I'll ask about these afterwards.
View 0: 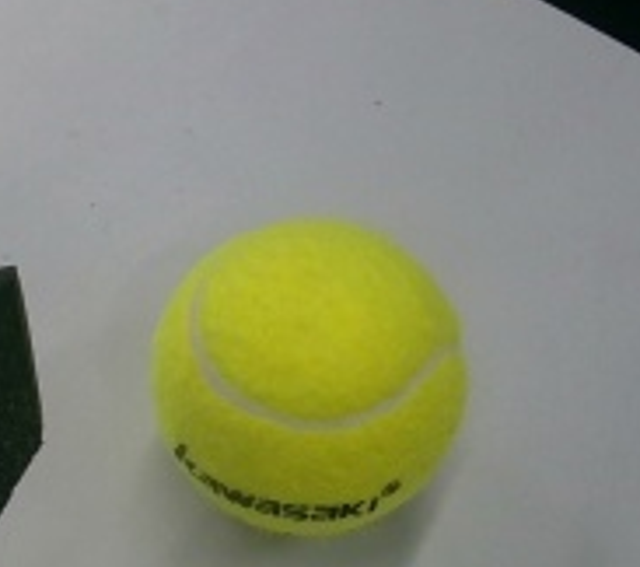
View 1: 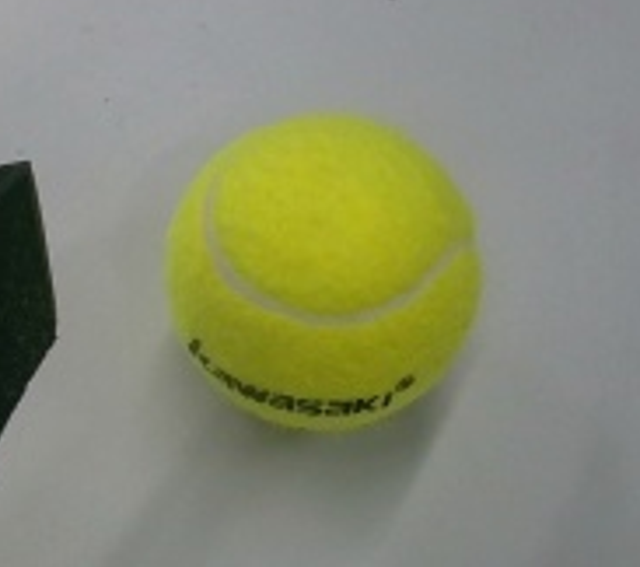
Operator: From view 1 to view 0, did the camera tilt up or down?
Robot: up
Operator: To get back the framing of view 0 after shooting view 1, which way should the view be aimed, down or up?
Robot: up
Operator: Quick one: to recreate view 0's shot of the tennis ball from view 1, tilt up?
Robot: yes
